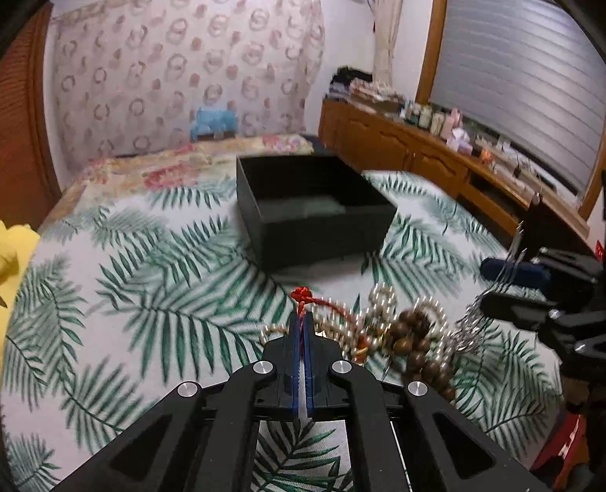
**Pixel 244,259 to pixel 207,300, how far?
a: 15.8 cm
b: 9.2 cm
c: 5.4 cm**
c

**Is pixel 424,120 farther from the camera than pixel 304,104?
a: No
b: Yes**
a

**What's the length of the vector from pixel 324,281 to pixel 303,81?
a: 214.6 cm
b: 135.1 cm
c: 85.1 cm**
a

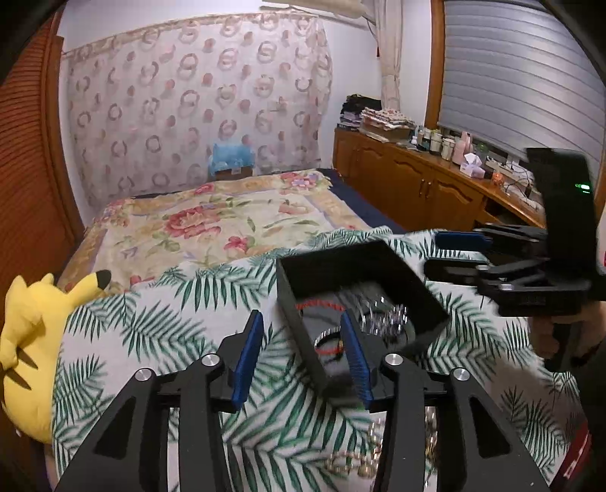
**Pixel 178,153 to pixel 386,117, how far?
a: 598.7 cm
b: 163.8 cm
c: 313.2 cm**
b

**Is pixel 228,302 farther from the camera than pixel 298,157?
a: Yes
b: No**
b

**What's the length of the vector from pixel 301,60 to pixel 298,157?
a: 92.8 cm
b: 183.3 cm
c: 47.0 cm
d: 362.0 cm**
a

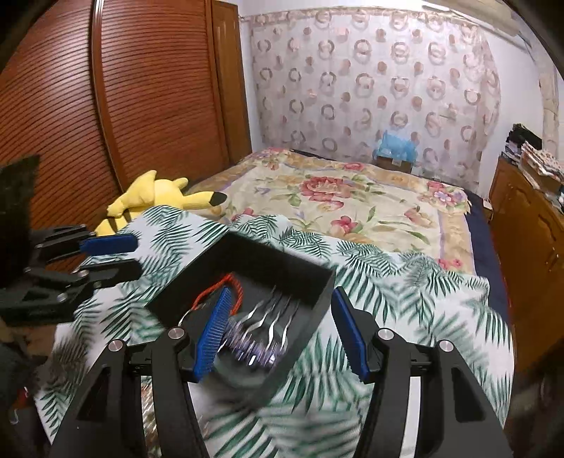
**Pixel 296,65 to pixel 280,416, how far?
a: 149.4 cm
b: 221.8 cm**
b

**Is pixel 213,419 farther from the camera than pixel 296,65?
a: Yes
b: No**
b

**What's the length of the vector from pixel 361,404 to pixel 116,124?
a: 54.9 cm
b: 78.2 cm
c: 38.5 cm
d: 111.5 cm**
d

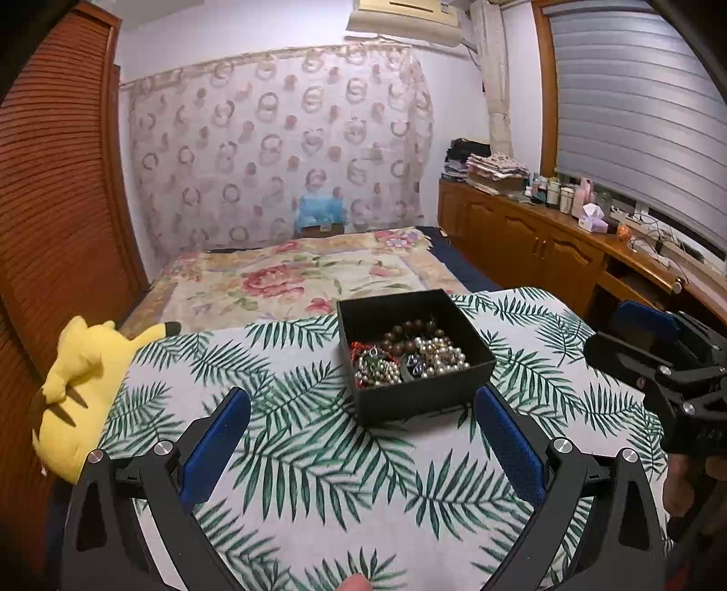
**Pixel 267,501 to pixel 491,93, how far?
a: 243.5 cm
b: 131.2 cm**
a

**Is pixel 545,408 farther from the camera than pixel 491,93?
a: No
b: Yes**
a

**What's the length of the vector from pixel 540,229 to pixel 497,211?
a: 20.3 cm
b: 11.0 cm
c: 69.2 cm
d: 37.5 cm**
d

